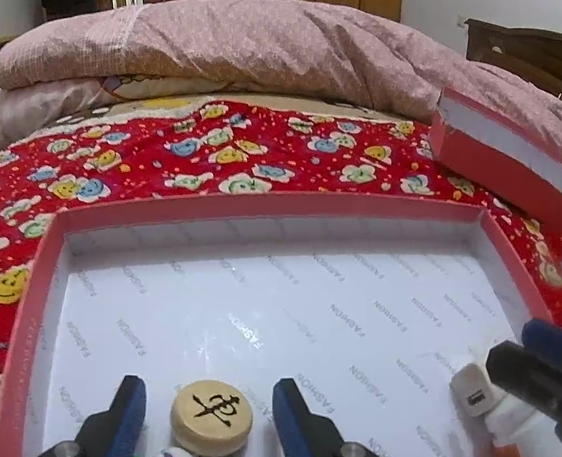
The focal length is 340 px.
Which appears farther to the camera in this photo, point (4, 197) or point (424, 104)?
point (424, 104)

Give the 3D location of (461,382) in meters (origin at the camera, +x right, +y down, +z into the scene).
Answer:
(0.096, 0.069, 0.142)

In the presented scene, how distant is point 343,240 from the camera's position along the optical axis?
20.8 cm

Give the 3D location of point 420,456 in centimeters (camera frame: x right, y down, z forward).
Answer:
(7.1, 9.7, 12.1)

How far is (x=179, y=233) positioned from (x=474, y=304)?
0.189 metres

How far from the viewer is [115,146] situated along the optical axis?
0.336m

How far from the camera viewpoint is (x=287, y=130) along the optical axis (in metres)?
0.401

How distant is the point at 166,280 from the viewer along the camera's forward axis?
167mm

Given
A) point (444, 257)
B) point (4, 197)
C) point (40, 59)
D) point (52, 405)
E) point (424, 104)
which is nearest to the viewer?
point (52, 405)

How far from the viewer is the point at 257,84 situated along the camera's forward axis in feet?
2.008

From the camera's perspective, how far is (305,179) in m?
0.291

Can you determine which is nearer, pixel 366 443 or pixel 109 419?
pixel 109 419

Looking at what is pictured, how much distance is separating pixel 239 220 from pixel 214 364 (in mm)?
79

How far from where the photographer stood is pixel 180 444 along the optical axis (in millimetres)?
108

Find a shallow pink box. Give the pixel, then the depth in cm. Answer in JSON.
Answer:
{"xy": [38, 275], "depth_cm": 12.5}

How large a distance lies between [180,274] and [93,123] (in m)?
0.359

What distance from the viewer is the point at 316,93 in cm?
63.9

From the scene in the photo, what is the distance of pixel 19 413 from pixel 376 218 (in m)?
0.211
